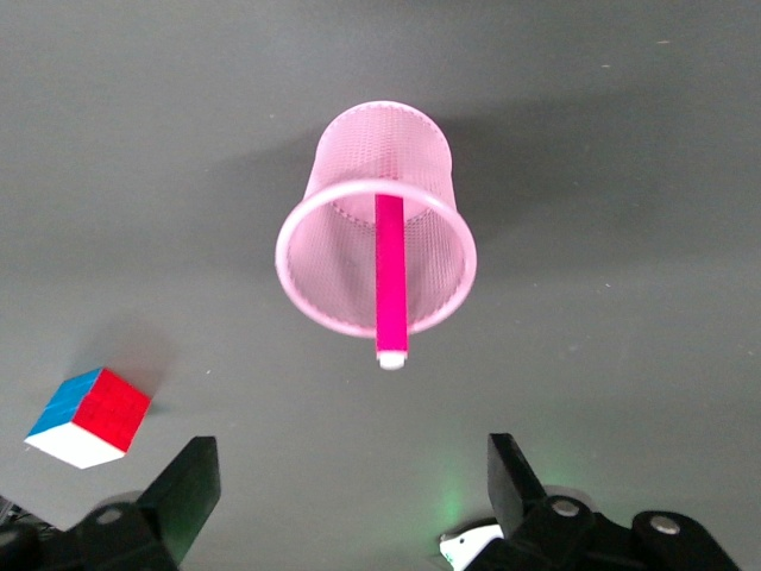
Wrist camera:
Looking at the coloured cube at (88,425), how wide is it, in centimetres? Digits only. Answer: 8
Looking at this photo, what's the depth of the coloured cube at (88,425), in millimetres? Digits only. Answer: 392
